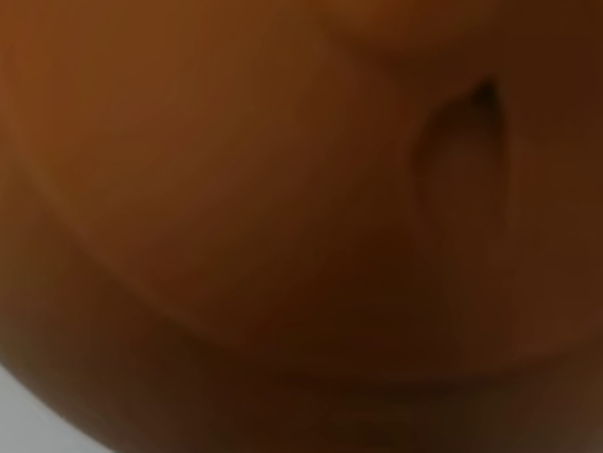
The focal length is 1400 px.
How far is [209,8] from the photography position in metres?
0.09

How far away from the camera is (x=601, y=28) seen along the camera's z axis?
0.09m

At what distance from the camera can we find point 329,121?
8.9 cm

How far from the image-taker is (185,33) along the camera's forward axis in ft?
0.29

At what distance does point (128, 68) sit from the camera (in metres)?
0.09

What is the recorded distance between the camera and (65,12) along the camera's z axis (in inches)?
3.58

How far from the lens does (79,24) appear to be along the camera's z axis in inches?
3.57

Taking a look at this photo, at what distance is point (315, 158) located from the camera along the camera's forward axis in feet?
0.29
